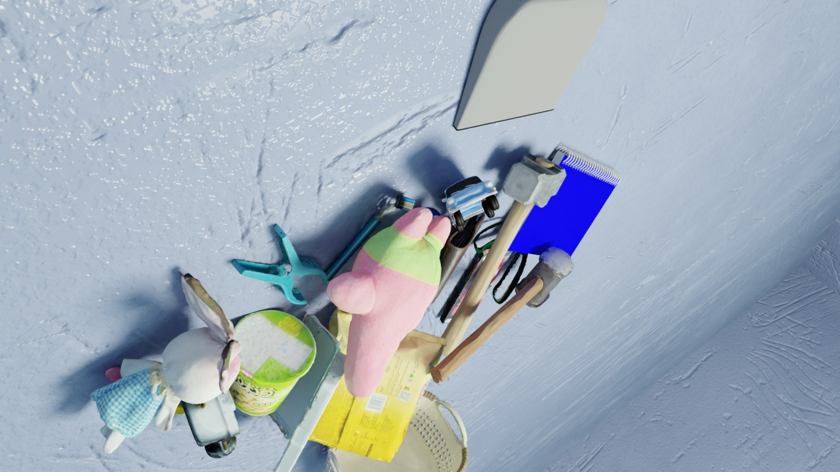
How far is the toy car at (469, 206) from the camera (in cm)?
71.9
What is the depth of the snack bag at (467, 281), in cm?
97.7
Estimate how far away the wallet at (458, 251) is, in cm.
81.6
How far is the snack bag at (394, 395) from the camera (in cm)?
83.5
